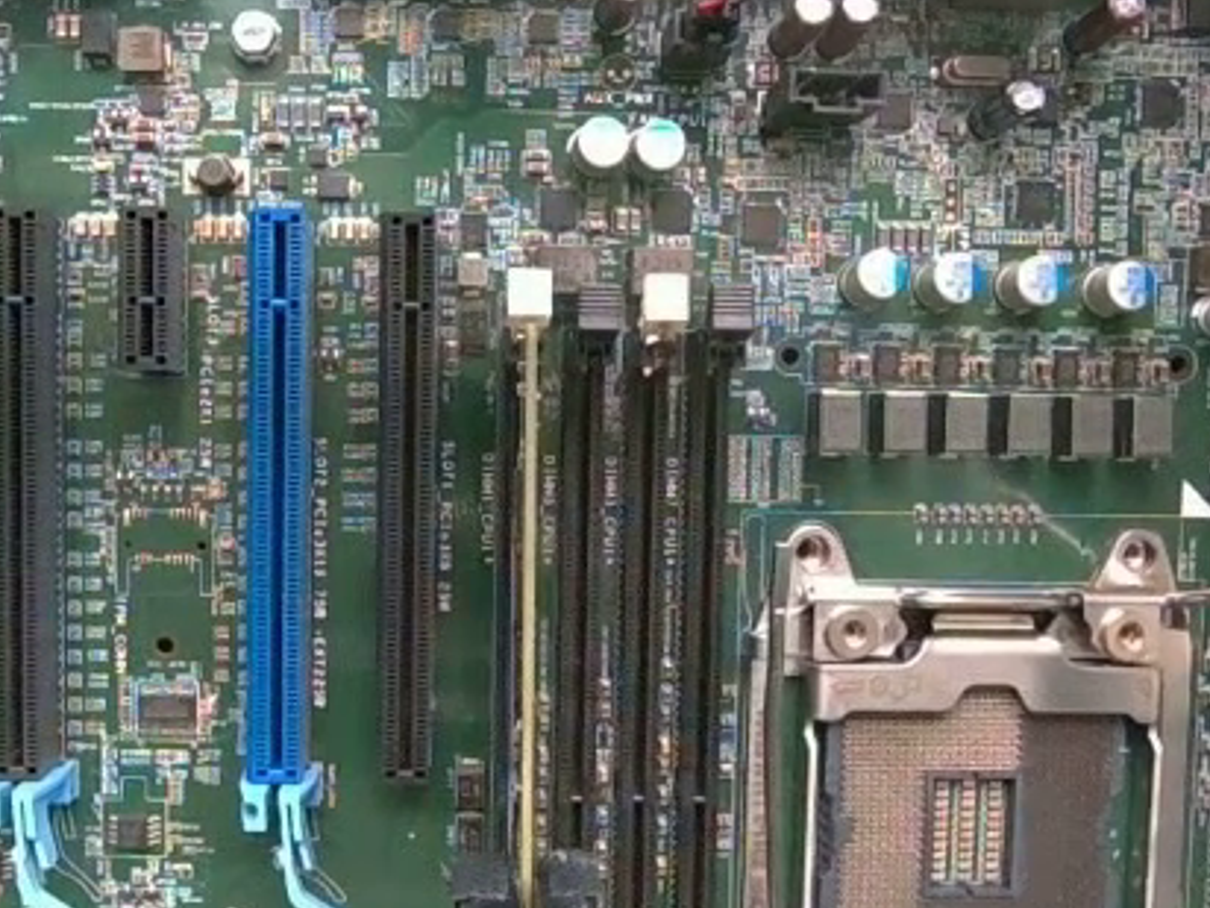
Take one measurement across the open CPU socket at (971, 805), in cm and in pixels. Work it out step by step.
Actual size ≈ 6.6 cm
Endpoints: (810, 807), (1186, 804)
Size in pixels = √((1186 − 810)² + (807 − 804)²) = 376 px
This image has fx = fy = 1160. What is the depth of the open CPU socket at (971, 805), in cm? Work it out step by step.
Depth = focal length × actual size / size in pixels = 1160 × 6.6 / 376 = 20.4 cm
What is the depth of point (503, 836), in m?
0.19
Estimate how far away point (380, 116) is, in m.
0.19
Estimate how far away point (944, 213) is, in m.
0.19
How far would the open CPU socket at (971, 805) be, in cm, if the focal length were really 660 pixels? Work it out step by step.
Depth = focal length × actual size / size in pixels = 660 × 6.6 / 376 = 11.6 cm
